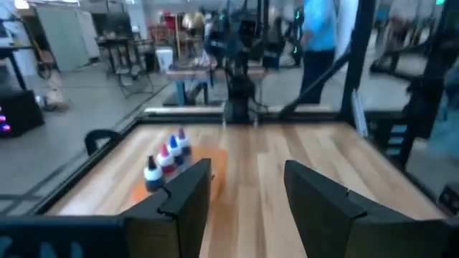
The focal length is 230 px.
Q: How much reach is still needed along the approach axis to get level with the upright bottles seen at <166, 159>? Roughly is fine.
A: 0.28m
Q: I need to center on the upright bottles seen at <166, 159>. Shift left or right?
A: left
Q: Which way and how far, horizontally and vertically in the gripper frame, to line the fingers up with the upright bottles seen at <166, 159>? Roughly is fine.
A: 0.13m left, 0.14m down
